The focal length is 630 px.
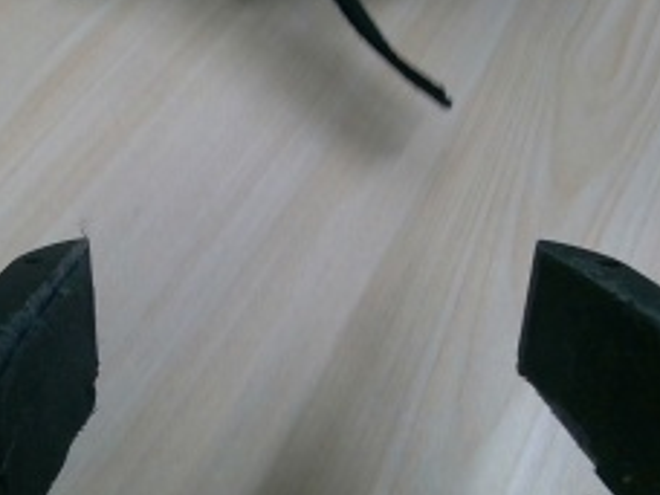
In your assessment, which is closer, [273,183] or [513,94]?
[273,183]

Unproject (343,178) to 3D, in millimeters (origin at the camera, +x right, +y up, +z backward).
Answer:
(3, 20, -184)

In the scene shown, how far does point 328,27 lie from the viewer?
0.21 metres

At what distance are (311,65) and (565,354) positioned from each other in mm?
138

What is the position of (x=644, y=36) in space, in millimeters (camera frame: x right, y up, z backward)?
(109, 74, -233)

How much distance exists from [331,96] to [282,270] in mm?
64

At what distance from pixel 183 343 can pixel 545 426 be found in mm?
89

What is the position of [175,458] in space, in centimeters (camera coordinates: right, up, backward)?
(-3.5, -4.8, -13.9)

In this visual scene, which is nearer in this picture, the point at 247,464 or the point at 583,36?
the point at 247,464

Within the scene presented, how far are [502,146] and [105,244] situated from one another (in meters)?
0.12

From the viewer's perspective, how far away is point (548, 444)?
0.15 meters

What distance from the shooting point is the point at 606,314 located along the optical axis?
87mm

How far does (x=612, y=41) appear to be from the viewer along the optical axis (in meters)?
0.23

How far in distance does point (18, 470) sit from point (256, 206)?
11.4cm

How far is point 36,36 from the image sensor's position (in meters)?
0.20

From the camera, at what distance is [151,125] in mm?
184

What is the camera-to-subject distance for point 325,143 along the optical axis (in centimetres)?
19.0

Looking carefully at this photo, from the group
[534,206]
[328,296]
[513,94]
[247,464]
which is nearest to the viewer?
[247,464]

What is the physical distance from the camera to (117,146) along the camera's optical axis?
0.18m

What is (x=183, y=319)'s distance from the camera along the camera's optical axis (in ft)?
0.51

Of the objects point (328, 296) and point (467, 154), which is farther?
point (467, 154)

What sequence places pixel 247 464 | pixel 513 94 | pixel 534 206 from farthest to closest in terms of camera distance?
pixel 513 94, pixel 534 206, pixel 247 464

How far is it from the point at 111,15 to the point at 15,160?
0.07 meters
